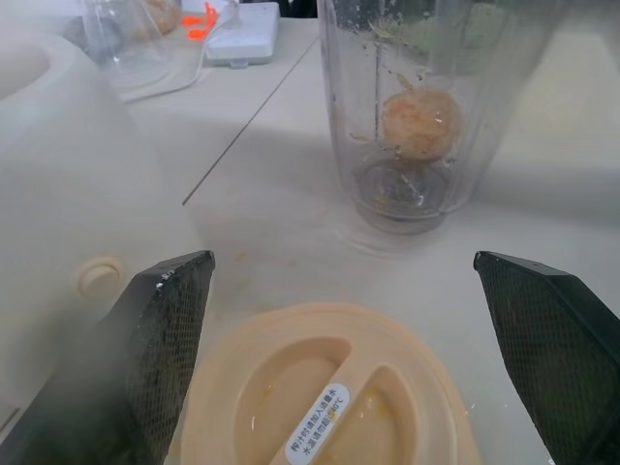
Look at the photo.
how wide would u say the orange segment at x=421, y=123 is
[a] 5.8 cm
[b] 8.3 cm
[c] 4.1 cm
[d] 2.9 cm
[c] 4.1 cm
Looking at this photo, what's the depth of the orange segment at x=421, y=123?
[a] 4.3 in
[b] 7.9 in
[b] 7.9 in
